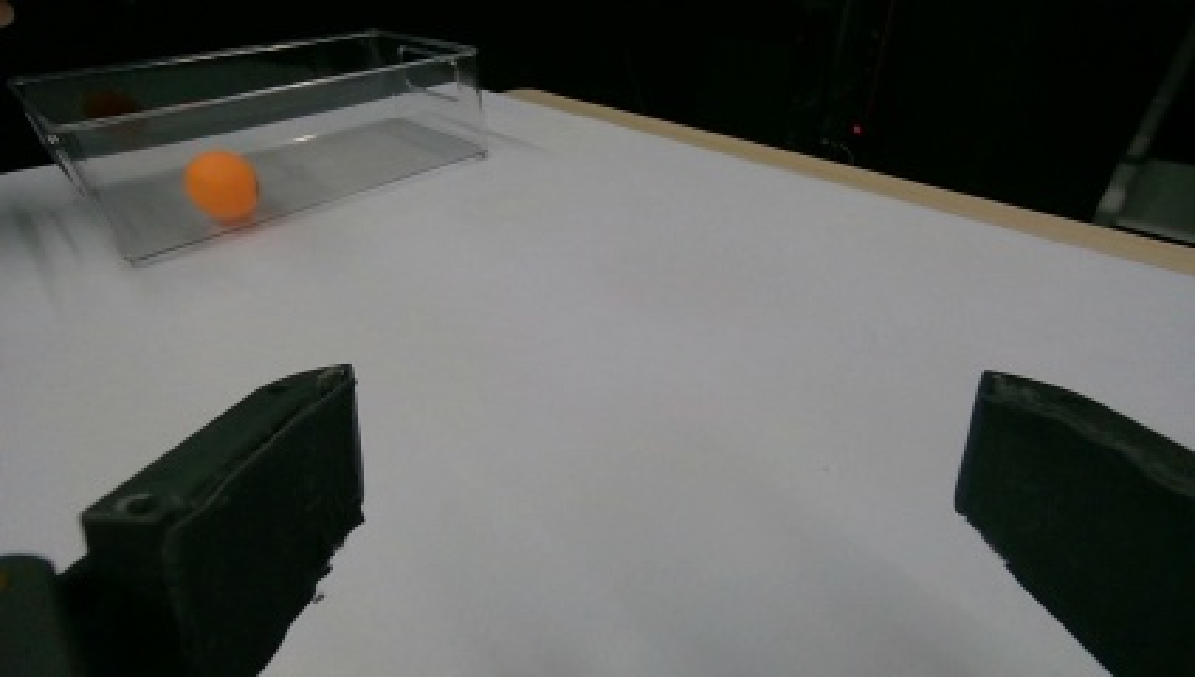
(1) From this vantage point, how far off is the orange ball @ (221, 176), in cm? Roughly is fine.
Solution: About 35 centimetres.
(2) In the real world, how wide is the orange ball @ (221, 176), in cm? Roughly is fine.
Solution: About 4 centimetres.
